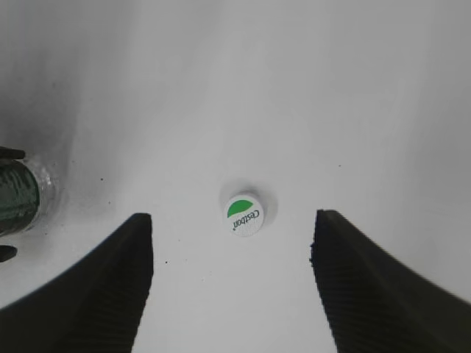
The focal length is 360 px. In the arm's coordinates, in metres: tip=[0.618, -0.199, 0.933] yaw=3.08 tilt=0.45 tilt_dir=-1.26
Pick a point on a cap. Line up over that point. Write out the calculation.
Cap: pixel (243, 213)
Going straight down, the gripper lands at: (265, 192)
Error right in the picture ≈ -0.016 m
Error up in the picture ≈ -0.015 m
Picture right, in the arm's axes = (cos(yaw), sin(yaw)) = (cos(3.08), sin(3.08)) = (-0.998, 0.062)
Picture up, in the arm's axes = (-sin(yaw), cos(yaw)) = (-0.062, -0.998)
Move = error right × picture right + error up × picture up = -0.016 × (-0.998, 0.062) + (-0.015) × (-0.062, -0.998) = (0.017, 0.014) m
Target = tip + move = (0.618, -0.199) + (0.017, 0.014) = (0.635, -0.185) m
Distance to move = √(0.017² + 0.014²) = 0.022 m
Lined up before moving (within 0.02 m)? 0.022 ≥ 0.02, so no
